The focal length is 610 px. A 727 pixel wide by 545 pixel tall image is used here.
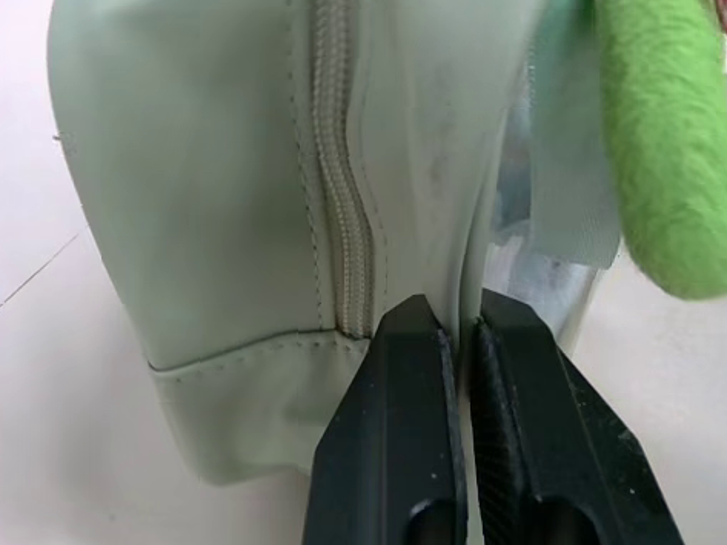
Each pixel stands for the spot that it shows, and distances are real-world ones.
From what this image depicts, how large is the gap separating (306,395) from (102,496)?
9.3cm

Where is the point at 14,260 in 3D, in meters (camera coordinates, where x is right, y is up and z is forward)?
(-0.135, 0.005, 0.240)

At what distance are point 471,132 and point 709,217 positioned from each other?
3.1 centimetres

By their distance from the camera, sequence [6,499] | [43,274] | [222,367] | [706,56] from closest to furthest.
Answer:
[706,56] < [222,367] < [6,499] < [43,274]

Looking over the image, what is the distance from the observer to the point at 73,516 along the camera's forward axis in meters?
0.18

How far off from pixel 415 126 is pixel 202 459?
0.10 metres

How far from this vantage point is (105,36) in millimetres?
90

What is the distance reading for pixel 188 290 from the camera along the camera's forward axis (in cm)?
11.4

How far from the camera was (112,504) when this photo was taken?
0.588 feet

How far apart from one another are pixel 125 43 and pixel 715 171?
0.08m

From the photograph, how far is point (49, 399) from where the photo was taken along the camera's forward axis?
0.20m

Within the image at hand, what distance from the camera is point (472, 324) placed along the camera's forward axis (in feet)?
0.27

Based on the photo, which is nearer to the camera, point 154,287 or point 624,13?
point 624,13

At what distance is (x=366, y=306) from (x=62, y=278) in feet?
0.56

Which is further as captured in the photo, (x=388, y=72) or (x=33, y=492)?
(x=33, y=492)

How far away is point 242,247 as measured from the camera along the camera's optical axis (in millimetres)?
111

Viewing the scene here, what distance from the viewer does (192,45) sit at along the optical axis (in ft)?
0.29

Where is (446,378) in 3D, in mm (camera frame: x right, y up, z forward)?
(10, -12, 69)

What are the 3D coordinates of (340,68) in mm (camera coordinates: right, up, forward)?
(-3, 29, 85)

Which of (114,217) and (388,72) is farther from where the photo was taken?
(114,217)

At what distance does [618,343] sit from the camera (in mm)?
230

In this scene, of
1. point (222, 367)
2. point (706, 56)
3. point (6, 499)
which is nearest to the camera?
point (706, 56)

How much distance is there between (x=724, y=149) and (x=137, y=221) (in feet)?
0.29
